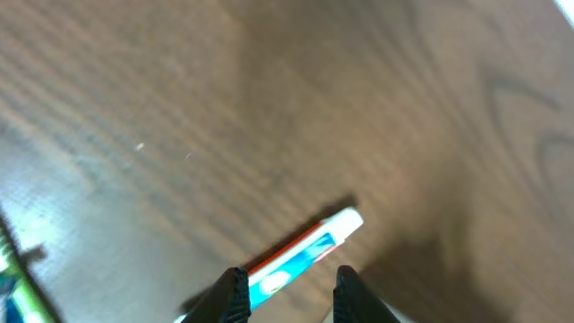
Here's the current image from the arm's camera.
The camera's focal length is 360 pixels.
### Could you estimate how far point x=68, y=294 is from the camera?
22.6 centimeters

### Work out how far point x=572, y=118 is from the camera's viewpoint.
35.1 centimeters

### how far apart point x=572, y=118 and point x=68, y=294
45.4 centimeters

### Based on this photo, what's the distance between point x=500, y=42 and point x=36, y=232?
37.8 centimeters

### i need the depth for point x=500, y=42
30.9 centimeters

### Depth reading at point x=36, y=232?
21.5 centimeters

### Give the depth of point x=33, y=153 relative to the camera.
20.9 centimeters

